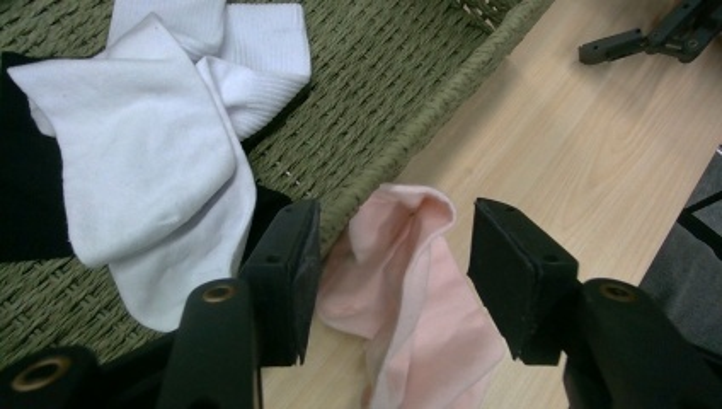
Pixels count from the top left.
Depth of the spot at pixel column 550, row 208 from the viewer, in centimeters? Roughly 27.5 cm.
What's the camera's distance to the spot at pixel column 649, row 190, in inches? 11.6 in or so.
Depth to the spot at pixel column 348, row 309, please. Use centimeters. That's 22.9 cm.
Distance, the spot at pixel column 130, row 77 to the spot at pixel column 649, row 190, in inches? Roughly 14.7 in.
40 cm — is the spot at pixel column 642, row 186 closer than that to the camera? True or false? true
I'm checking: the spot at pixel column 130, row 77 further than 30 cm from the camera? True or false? false
